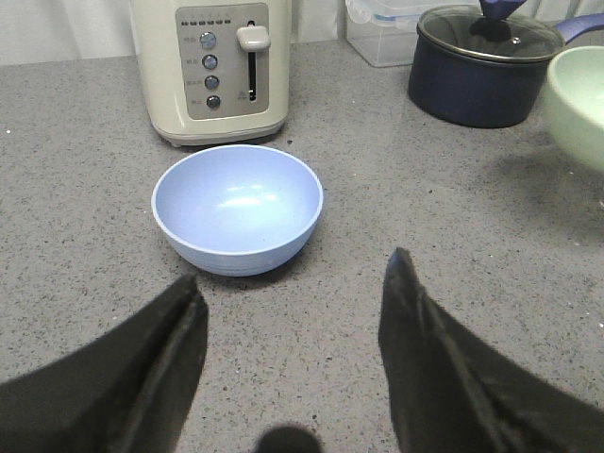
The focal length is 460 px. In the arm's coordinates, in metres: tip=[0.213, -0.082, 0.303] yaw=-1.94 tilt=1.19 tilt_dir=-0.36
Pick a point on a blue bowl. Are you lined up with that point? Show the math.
Blue bowl: at (238, 207)
Spot straight below the gripper: below the picture
Gap right in the picture ≈ -0.055 m
Gap up in the picture ≈ 0.245 m
Picture right, in the arm's axes = (cos(yaw), sin(yaw)) = (cos(-1.94), sin(-1.94)) = (-0.361, -0.933)
Picture up, in the arm's axes = (-sin(yaw), cos(yaw)) = (0.933, -0.361)
Move = gap right × picture right + gap up × picture up = -0.055 × (-0.361, -0.933) + 0.245 × (0.933, -0.361) = (0.248, -0.037) m
Goal = tip + move = (0.213, -0.082) + (0.248, -0.037) = (0.461, -0.119) m
Length of the move = √(0.248² + (-0.037)²) = 0.251 m
Lined up (within 0.02 m)? 0.251 ≥ 0.02, so no
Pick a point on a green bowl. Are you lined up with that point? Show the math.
Green bowl: at (571, 63)
Spot straight below the gripper: below the picture
Gap right in the picture ≈ 0.225 m
Gap up in the picture ≈ 0.307 m
Picture right, in the arm's axes = (cos(yaw), sin(yaw)) = (cos(-1.94), sin(-1.94)) = (-0.361, -0.933)
Picture up, in the arm's axes = (-sin(yaw), cos(yaw)) = (0.933, -0.361)
Move = gap right × picture right + gap up × picture up = 0.225 × (-0.361, -0.933) + 0.307 × (0.933, -0.361) = (0.205, -0.321) m
Goal = tip + move = (0.213, -0.082) + (0.205, -0.321) = (0.418, -0.403) m
Length of the move = √(0.205² + (-0.321)²) = 0.381 m
Lined up (within 0.02 m)? 0.381 ≥ 0.02, so no
